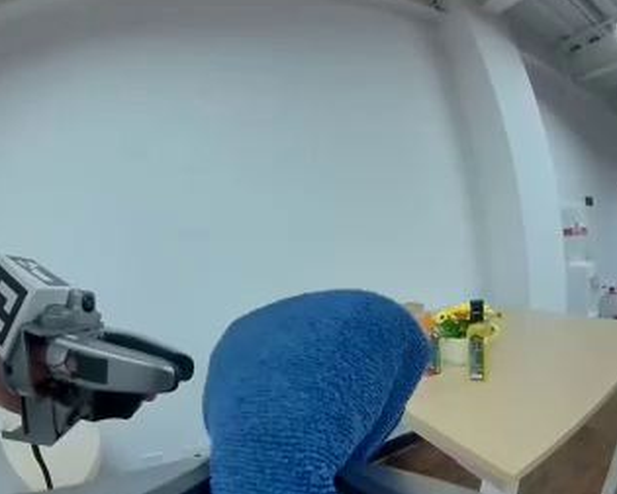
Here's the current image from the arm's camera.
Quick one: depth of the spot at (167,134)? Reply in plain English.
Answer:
The spot at (167,134) has a depth from the camera of 1.136 m.
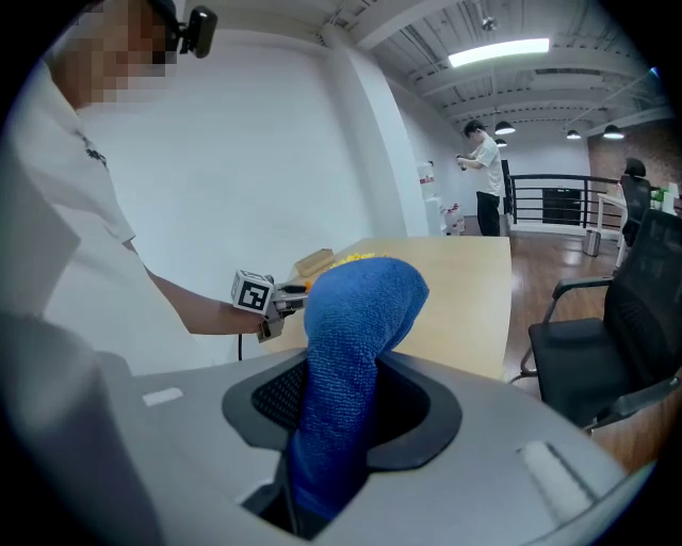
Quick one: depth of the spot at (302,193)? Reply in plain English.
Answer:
The spot at (302,193) has a depth from the camera of 0.948 m.
